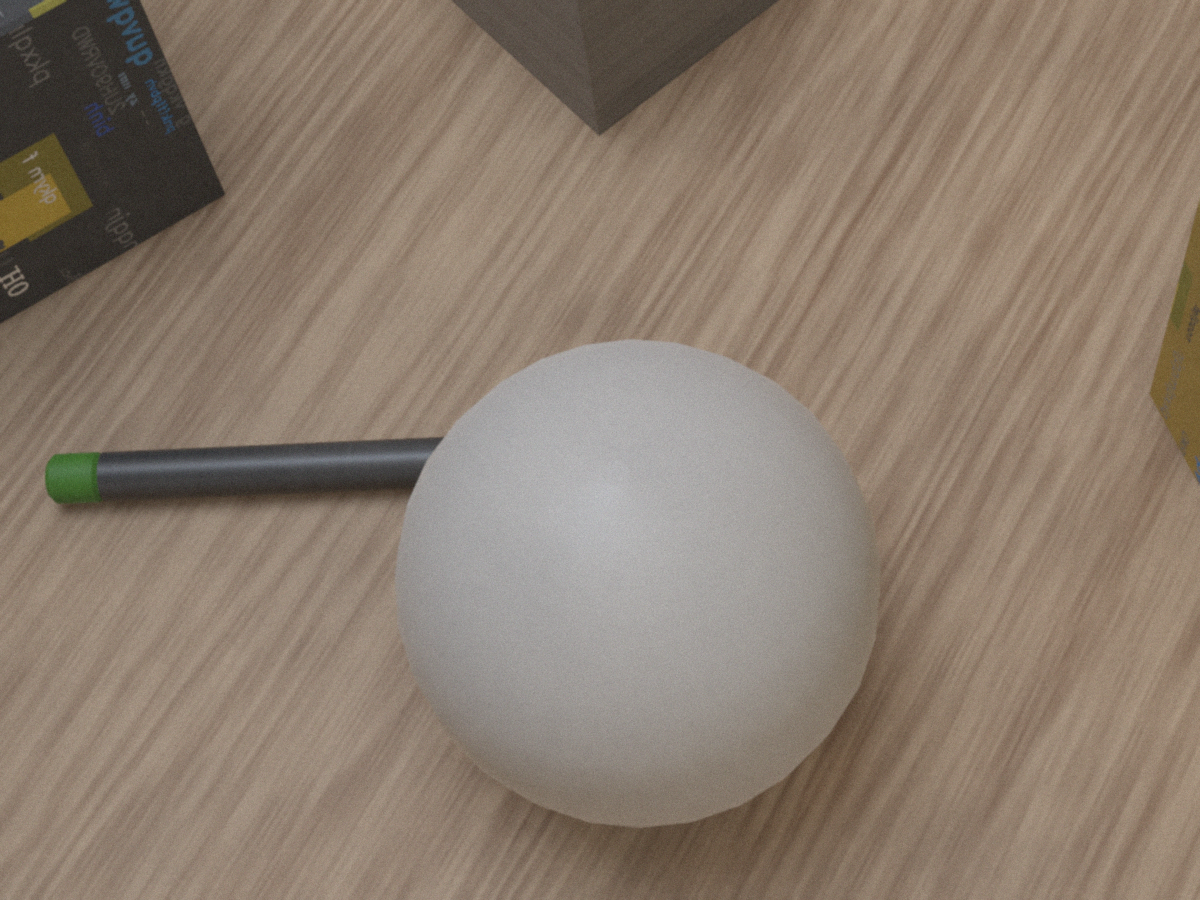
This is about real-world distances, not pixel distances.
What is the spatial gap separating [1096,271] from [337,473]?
137 millimetres

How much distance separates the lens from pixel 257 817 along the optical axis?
35.3cm

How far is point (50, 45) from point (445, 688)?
0.424 ft

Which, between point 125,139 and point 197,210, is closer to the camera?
point 125,139

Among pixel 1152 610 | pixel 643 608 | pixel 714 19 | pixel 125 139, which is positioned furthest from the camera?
pixel 714 19

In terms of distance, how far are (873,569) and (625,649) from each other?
0.144 ft

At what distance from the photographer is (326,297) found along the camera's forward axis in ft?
1.304

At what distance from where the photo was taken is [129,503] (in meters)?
0.382

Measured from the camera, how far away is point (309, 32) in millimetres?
426

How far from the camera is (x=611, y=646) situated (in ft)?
0.955

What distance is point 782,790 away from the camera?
347 millimetres

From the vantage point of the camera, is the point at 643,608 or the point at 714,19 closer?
the point at 643,608

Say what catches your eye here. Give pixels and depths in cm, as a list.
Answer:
- ball [637, 583]: 29.0 cm

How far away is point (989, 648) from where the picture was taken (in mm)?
354

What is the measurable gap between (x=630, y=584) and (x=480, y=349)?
0.355 ft

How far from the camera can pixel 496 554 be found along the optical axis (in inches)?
11.67

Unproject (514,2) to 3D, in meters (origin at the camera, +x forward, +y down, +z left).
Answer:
(0.399, -0.081, 0.016)

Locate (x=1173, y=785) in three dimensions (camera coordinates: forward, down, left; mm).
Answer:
(341, 52, -89)
